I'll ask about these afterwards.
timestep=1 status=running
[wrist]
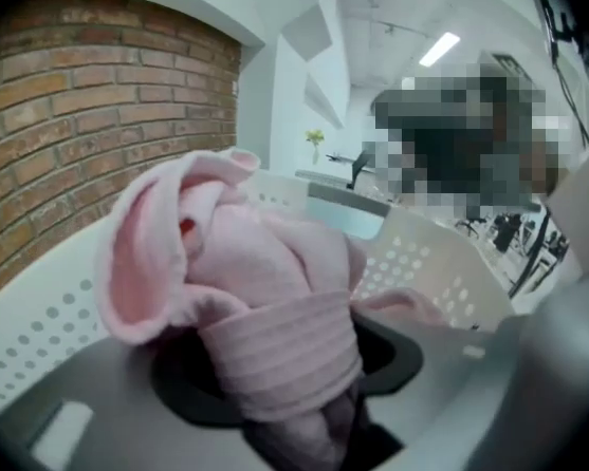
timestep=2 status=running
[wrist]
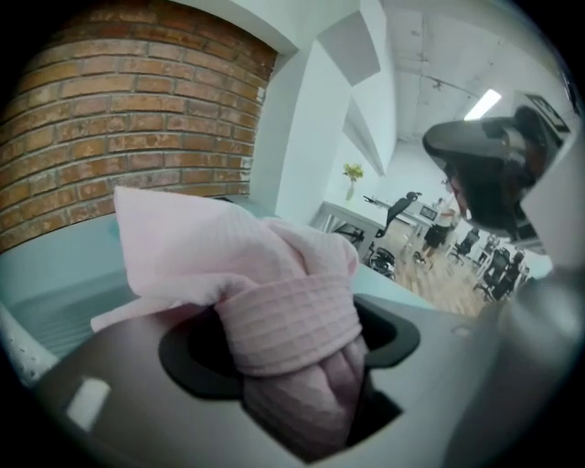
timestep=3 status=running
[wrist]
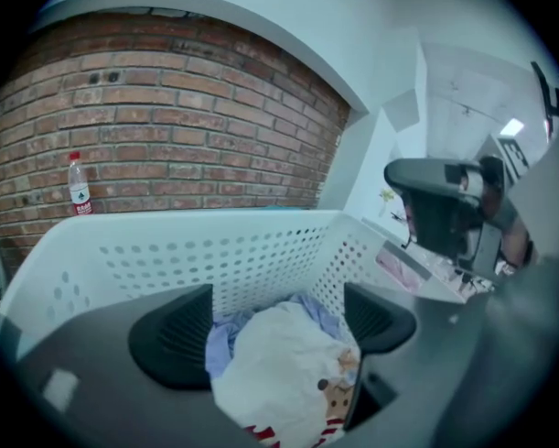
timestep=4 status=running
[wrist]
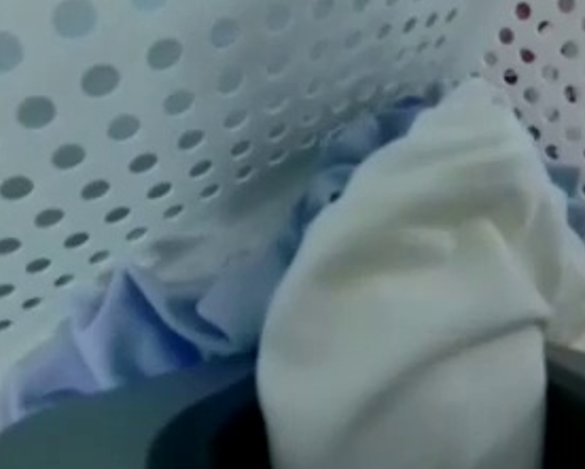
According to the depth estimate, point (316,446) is 81 mm from the camera.
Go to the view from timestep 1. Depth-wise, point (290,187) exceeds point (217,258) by 73 mm.
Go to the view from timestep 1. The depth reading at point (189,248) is 78 mm.
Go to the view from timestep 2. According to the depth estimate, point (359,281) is 278 mm from the camera.
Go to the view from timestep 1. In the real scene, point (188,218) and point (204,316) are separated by 55 mm, point to point.
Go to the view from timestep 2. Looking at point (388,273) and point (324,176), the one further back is point (388,273).
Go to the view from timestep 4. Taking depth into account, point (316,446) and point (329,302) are 39 mm apart.
